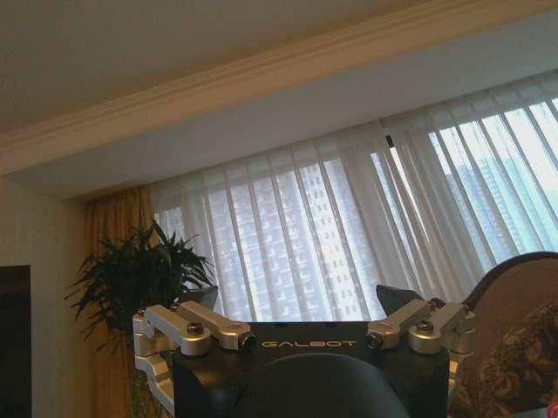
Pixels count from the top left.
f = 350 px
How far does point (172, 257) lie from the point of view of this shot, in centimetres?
Around 198.0 cm.
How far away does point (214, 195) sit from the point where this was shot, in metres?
Around 2.782 m.
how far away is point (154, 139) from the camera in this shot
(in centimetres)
Around 207.8 cm.
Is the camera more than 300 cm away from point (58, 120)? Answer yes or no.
No.
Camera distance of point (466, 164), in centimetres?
Around 258.2 cm.
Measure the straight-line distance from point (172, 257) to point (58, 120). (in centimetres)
Around 106.4 cm.
